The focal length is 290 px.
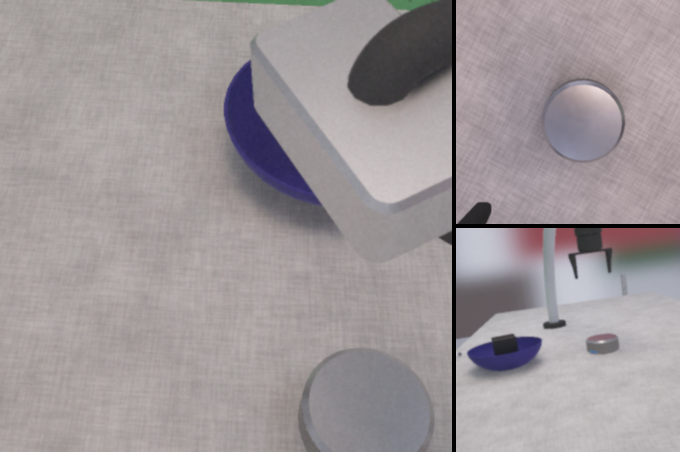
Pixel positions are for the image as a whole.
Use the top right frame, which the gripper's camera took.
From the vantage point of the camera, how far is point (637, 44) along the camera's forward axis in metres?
0.307

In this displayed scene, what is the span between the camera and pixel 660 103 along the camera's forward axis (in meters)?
0.319

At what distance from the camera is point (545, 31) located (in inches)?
12.09

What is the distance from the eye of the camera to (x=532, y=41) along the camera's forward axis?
0.310 metres

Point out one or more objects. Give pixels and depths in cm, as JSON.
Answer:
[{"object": "can", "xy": [583, 120], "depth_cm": 29.0}]

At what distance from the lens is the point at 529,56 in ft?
1.026

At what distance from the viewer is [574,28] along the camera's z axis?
1.002 feet

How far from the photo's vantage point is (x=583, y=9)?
301 mm

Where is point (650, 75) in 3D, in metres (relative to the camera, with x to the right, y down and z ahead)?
(0.091, -0.041, 0.313)

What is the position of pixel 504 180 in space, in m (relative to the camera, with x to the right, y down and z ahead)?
(-0.073, 0.077, 0.342)

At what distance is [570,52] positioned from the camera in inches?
12.24

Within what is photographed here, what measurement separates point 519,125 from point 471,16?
129mm
